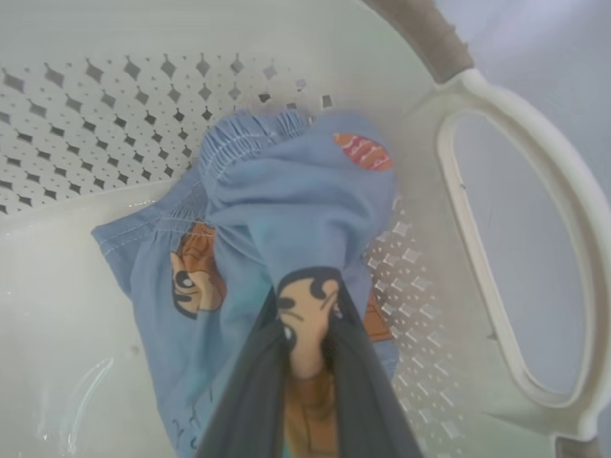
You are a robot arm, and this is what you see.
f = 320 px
Question: Tell which is farther away: the spot at pixel [133, 33] or the spot at pixel [51, 264]. Format: JSON
Answer: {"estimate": "spot at pixel [51, 264]"}

Question: is the spot at pixel [517, 258] behind the spot at pixel [18, 270] depth-wise
Format: JSON
Answer: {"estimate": true}

Question: Which is nearer to the camera, would you say: the spot at pixel [59, 90] or the spot at pixel [112, 390]? Format: JSON
Answer: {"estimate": "spot at pixel [59, 90]"}

Question: How far is the spot at pixel [37, 345] from where the picture was taken? Answer in centimeters. Format: JSON
Answer: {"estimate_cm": 21.2}

Question: Quick check: how far is the spot at pixel [112, 390] from the spot at pixel [18, 270]? Answer in centimeters. Format: JSON
Answer: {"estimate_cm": 10.1}

Question: If I drew a straight line from the spot at pixel [37, 345] to the spot at pixel [51, 264], how long would it be? Answer in centimeters. Format: JSON
Answer: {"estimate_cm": 5.5}

